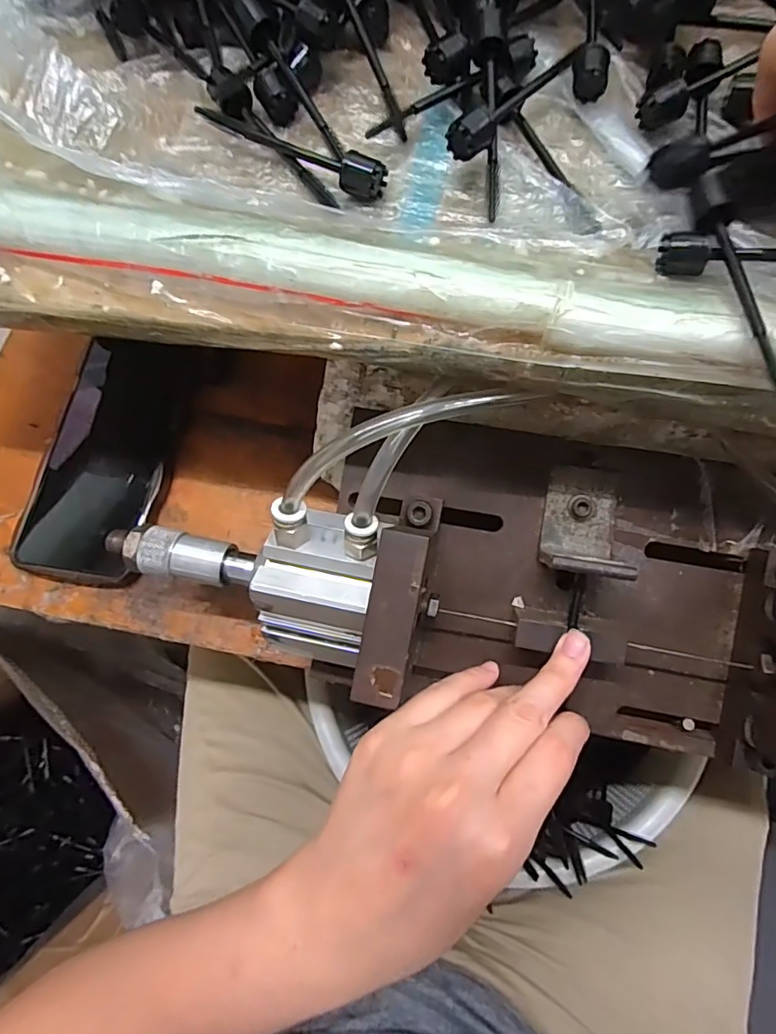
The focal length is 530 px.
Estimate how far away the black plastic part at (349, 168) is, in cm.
22.4
